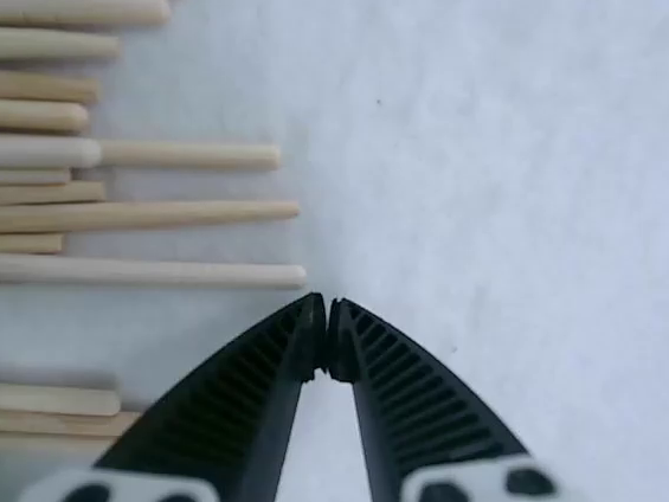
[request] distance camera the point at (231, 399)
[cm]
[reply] It's 10 centimeters away.
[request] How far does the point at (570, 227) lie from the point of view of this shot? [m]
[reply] Around 0.14 meters.
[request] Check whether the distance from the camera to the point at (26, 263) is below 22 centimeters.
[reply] Yep.
